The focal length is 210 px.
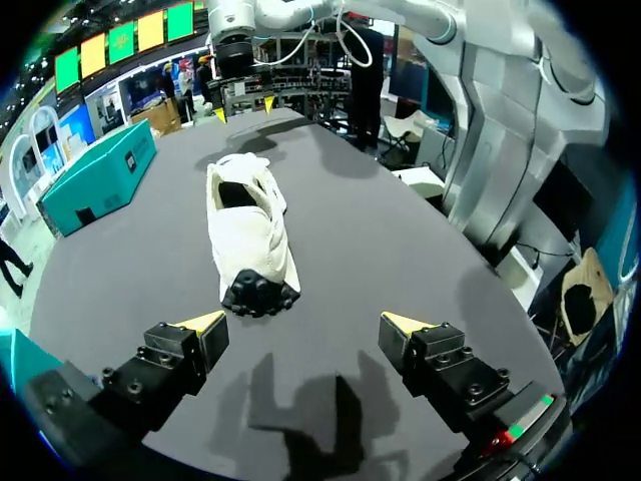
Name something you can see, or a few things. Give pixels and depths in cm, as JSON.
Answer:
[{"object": "shoe", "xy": [249, 232], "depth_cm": 15.5}]

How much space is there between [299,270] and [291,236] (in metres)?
0.059

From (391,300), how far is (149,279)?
1.065 feet

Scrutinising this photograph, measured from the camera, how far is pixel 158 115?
205.0 cm

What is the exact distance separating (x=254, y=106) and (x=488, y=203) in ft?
8.156

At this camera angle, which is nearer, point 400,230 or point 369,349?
point 369,349

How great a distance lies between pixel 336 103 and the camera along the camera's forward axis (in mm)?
2680

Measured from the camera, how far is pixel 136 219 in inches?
12.60

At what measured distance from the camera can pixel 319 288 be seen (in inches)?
9.50

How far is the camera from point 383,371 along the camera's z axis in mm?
172

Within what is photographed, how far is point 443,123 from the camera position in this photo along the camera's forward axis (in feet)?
3.441

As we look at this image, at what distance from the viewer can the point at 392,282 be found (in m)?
0.248

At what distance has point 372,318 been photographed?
0.215m

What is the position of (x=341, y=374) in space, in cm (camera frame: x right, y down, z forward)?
(2.6, 12.8, 17.1)

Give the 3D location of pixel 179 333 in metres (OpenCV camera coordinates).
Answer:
(-0.050, 0.035, 0.063)

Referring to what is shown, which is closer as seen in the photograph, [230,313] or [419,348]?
[419,348]

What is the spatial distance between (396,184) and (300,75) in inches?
96.89

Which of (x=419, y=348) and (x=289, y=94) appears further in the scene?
(x=289, y=94)
